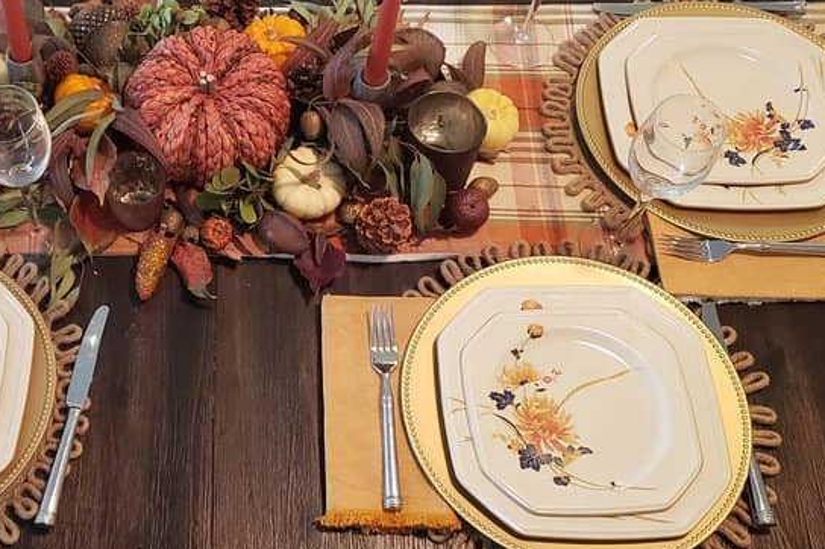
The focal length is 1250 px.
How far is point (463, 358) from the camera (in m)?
1.197
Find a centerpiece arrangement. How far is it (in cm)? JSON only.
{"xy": [220, 126], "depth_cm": 121.9}
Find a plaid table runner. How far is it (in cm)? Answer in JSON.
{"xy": [513, 172], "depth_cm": 132.7}
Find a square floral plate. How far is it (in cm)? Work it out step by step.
Location: (581, 414)
Endpoints: (439, 338), (727, 487)
Size in the image = sqrt((727 - 439)**2 + (487 - 338)**2) = 324 px
True size ~ 30.5 cm
Distance = focal length * true size / size in the image = 1250 * 30.5 / 324 = 117.7 cm
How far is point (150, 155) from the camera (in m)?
1.234
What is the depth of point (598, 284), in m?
1.244
